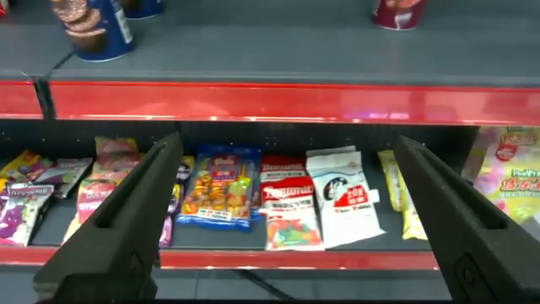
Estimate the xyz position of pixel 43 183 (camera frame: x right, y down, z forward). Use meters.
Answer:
(-0.554, 0.066, 0.677)

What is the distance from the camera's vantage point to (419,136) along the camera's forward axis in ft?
2.43

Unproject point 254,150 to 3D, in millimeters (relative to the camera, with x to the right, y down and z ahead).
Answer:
(-39, -16, 741)

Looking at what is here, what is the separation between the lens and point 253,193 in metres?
0.66

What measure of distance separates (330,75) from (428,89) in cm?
10.0

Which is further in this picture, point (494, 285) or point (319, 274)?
point (319, 274)

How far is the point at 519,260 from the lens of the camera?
68 mm

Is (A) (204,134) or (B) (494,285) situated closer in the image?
(B) (494,285)

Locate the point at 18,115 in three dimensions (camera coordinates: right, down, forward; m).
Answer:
(-0.270, -0.045, 0.298)

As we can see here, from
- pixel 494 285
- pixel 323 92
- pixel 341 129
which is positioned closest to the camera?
pixel 494 285

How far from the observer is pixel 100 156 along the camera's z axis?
75.1cm

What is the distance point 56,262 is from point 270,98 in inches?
9.48

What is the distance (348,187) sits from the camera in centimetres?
64.7

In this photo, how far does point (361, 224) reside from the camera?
0.61 metres

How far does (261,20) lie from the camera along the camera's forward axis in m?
0.40

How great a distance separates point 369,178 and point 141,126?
61.6 cm

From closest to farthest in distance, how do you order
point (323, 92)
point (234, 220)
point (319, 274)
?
point (323, 92) < point (234, 220) < point (319, 274)

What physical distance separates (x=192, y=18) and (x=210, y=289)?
2.662 ft

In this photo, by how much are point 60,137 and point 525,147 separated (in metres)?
1.10

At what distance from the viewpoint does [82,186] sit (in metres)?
0.64

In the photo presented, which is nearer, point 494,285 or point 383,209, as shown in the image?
point 494,285

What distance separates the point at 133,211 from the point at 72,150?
87.2 cm

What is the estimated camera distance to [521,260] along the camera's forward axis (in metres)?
0.07
